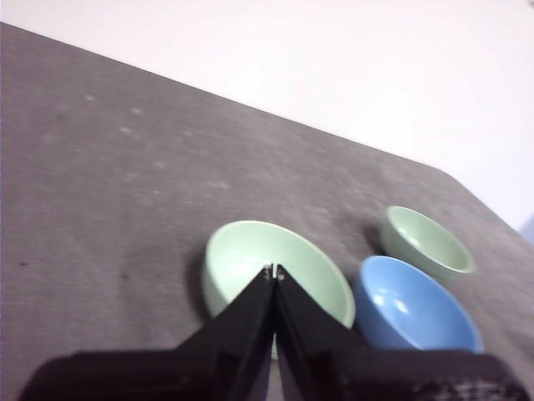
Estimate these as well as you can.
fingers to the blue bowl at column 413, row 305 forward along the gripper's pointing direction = 0.259 metres
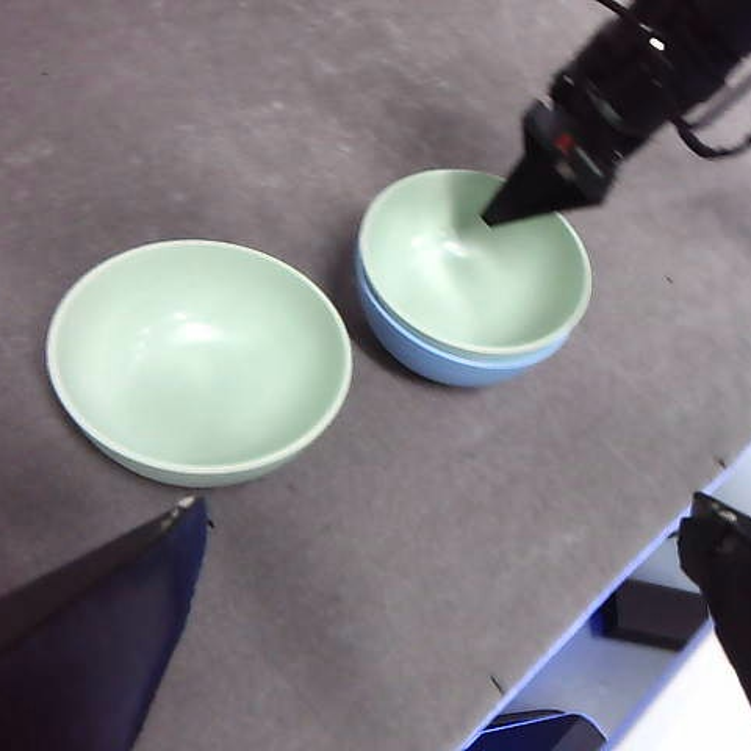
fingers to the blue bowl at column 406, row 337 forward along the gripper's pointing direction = 0.258 metres
